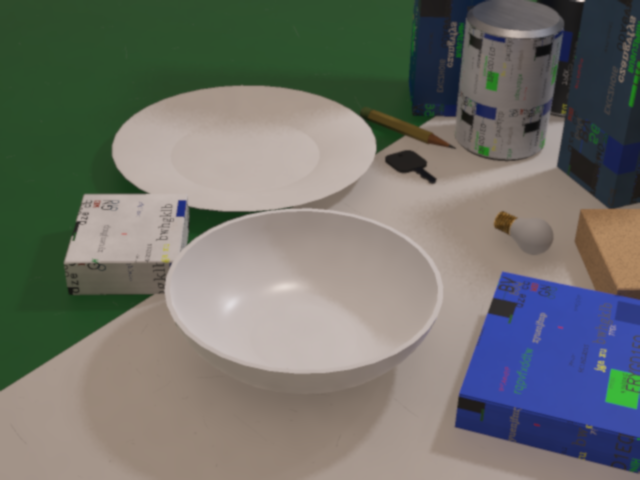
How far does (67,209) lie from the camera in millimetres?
744

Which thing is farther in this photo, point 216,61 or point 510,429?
point 216,61

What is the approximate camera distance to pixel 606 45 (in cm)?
71.9

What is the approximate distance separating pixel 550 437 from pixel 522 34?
333mm

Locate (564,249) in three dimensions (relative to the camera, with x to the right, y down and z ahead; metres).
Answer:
(0.170, 0.007, 0.710)

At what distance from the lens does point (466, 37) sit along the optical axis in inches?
30.94

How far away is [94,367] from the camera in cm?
59.8

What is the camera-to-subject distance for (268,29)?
1.036m

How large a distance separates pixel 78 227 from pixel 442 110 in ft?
1.137

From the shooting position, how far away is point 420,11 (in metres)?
0.825

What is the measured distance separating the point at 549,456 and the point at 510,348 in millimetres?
67

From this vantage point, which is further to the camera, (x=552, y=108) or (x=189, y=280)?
(x=552, y=108)

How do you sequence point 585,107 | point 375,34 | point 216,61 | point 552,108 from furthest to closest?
point 375,34, point 216,61, point 552,108, point 585,107

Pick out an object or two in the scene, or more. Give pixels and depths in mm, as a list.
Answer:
- box [126, 243]: 660 mm
- bulb [526, 232]: 690 mm

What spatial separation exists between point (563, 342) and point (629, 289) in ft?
0.226

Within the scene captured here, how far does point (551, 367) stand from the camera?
0.569 meters

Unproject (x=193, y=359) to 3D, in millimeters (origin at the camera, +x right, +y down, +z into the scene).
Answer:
(-75, 71, 605)

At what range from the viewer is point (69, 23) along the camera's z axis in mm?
1039
